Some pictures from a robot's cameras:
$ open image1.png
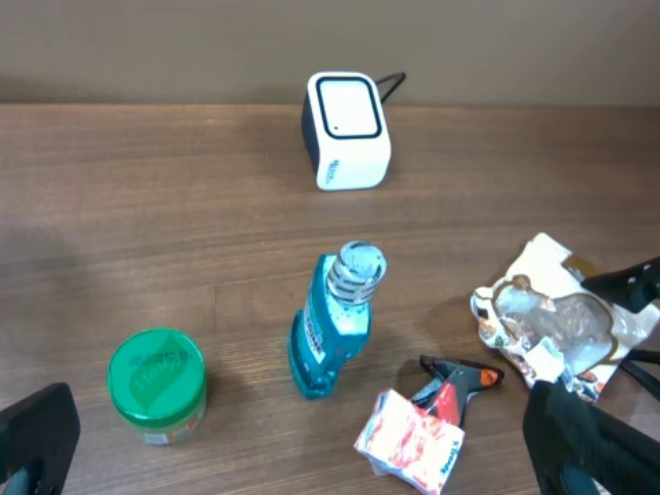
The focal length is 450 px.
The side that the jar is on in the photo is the left.
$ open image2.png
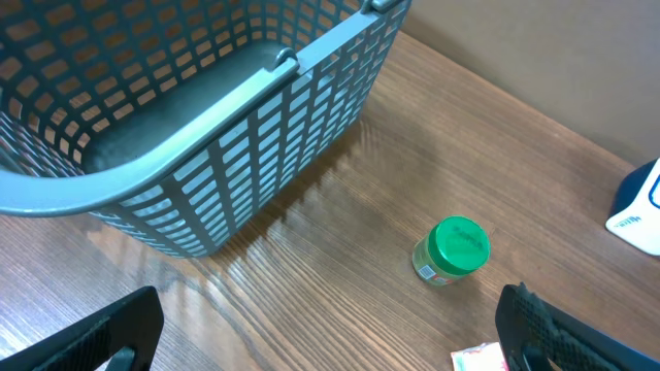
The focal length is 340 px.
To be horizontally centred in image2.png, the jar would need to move left.
